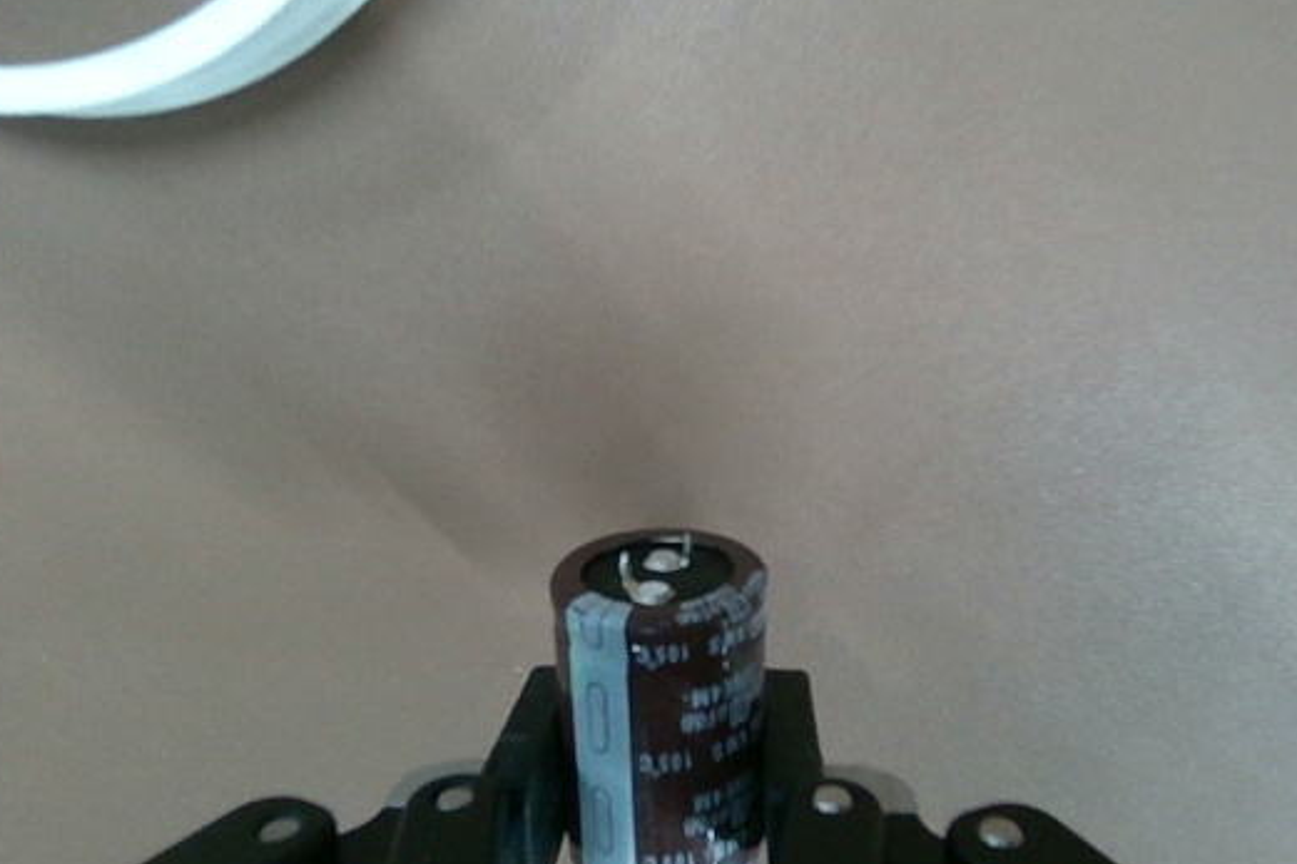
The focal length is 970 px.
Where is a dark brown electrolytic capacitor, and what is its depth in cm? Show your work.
Location: (665, 703)
Endpoints: (563, 718), (763, 718)
Size in pixels = 763 − 563 = 200 px
True size ≈ 2.7 cm
Depth = focal length × true size ÷ size in pixels = 970 × 2.7 ÷ 200 = 13.1 cm
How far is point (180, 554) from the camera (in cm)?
20.2
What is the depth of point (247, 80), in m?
0.17
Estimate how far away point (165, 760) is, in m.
0.22
